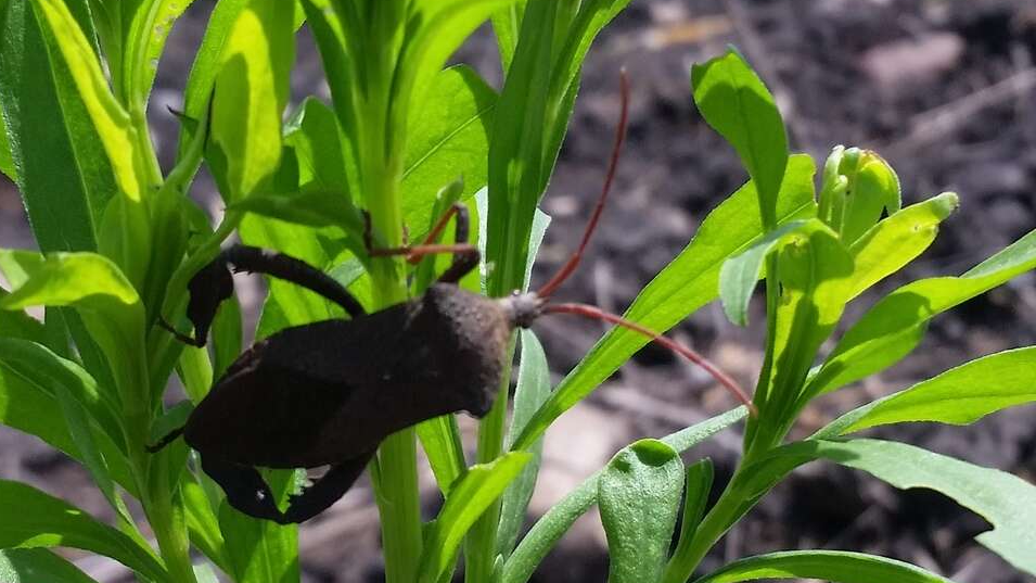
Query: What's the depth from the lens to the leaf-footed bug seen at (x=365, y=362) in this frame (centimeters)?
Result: 18.1 centimeters
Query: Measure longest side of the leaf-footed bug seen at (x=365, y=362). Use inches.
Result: 1.2 inches
